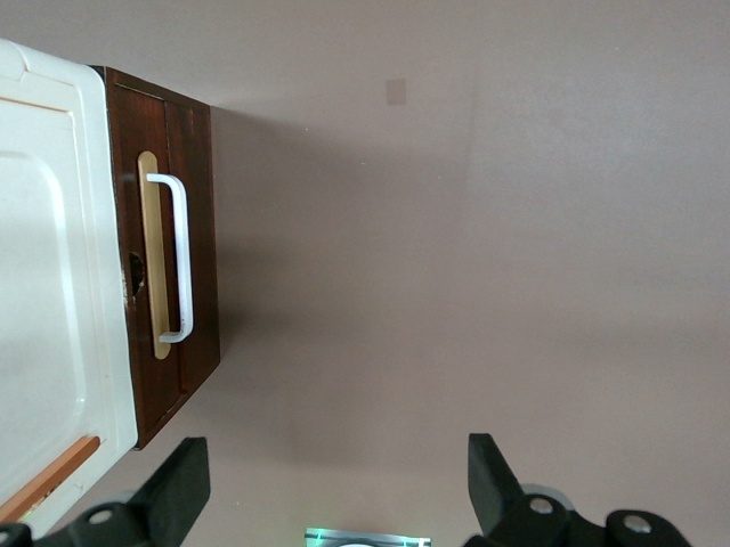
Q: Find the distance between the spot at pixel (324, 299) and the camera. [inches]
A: about 23.8 inches
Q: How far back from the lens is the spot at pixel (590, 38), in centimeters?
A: about 50.7 centimeters
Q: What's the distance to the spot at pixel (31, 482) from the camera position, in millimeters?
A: about 306 millimeters
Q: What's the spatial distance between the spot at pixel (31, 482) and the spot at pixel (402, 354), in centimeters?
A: about 42.2 centimeters
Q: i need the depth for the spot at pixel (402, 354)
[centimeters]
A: about 61.9 centimeters
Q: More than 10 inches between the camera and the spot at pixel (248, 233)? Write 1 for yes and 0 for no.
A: 1
